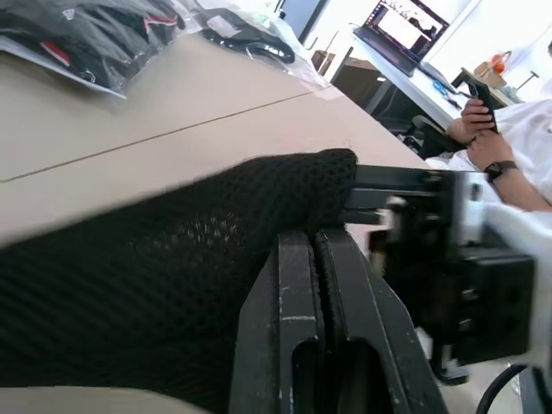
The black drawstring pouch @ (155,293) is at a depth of 9.8 cm.
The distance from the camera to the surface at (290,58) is 53.9 cm.
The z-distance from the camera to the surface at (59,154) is 22.4 cm.
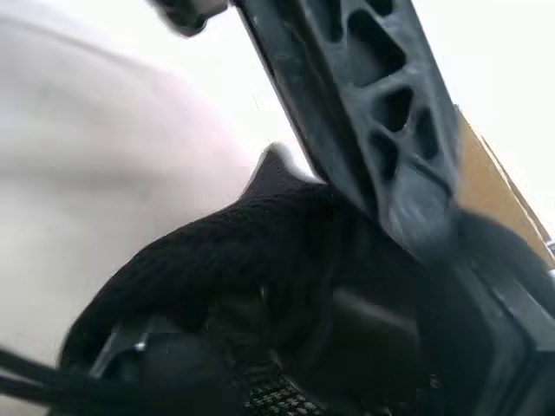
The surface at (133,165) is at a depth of 19.1 cm.
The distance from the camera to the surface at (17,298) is 12.7 cm.
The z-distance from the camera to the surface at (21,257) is 13.4 cm.
